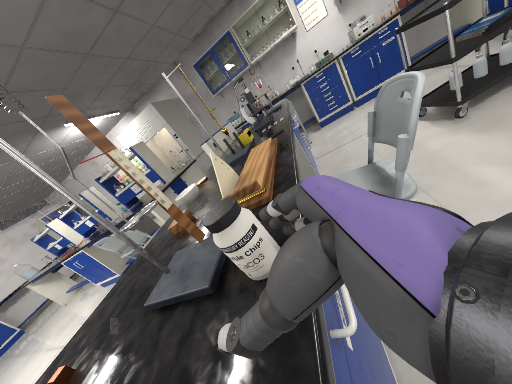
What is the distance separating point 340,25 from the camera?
3031 mm

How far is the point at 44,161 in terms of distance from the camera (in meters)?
3.671

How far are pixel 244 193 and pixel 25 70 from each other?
275.0cm

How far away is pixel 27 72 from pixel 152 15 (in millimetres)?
1421

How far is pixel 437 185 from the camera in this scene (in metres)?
1.232

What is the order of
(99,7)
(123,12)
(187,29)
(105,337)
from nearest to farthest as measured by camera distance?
(105,337)
(99,7)
(123,12)
(187,29)

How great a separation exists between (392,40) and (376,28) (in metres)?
0.303

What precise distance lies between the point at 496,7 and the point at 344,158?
2816 mm

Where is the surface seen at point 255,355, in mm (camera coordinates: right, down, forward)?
(0, 91, 102)

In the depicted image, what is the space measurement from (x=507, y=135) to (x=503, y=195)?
585 millimetres

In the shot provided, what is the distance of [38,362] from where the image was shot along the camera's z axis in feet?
8.937

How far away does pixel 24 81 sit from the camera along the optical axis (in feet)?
6.010

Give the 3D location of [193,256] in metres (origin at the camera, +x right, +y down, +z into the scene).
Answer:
(-0.149, 0.154, 0.437)

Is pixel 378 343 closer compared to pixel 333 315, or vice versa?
pixel 333 315

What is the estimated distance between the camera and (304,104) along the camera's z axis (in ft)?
12.195

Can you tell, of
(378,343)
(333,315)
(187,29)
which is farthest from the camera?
(187,29)

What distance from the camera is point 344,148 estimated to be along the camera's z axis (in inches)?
92.43

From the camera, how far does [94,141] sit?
13.77 inches

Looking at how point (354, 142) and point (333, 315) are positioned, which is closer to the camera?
point (333, 315)

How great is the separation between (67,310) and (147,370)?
5697mm

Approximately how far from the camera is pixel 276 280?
0.281 ft

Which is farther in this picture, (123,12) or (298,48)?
(298,48)

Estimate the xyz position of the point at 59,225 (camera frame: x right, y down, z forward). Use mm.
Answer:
(-4031, 687, 3755)
